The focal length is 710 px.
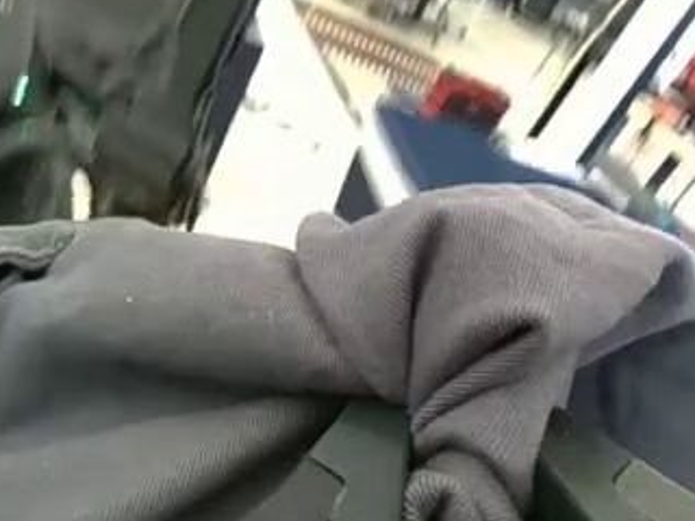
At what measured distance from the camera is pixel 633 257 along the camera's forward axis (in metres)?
0.09

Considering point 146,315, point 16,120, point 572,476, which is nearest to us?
point 572,476

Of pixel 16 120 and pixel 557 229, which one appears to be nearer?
pixel 557 229

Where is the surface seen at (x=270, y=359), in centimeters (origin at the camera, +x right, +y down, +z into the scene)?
(-1.0, 1.3, 9.3)

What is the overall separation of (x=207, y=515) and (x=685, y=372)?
0.07m

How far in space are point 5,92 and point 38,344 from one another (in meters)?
0.20

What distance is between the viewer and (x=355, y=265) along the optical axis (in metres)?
0.09

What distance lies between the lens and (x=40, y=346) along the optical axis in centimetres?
10.3

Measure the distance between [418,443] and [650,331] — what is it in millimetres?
40

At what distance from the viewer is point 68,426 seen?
103mm

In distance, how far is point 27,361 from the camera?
0.10 metres

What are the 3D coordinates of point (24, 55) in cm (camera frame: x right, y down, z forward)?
(-12.1, -7.7, 26.8)

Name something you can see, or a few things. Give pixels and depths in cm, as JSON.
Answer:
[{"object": "grey garment", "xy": [459, 411], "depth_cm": 7.9}]

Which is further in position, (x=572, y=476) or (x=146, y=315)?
(x=146, y=315)

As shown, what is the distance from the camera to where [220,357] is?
0.10 metres

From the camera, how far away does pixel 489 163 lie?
21.85 inches

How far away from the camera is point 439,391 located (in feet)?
0.27

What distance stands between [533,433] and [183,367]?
49 millimetres
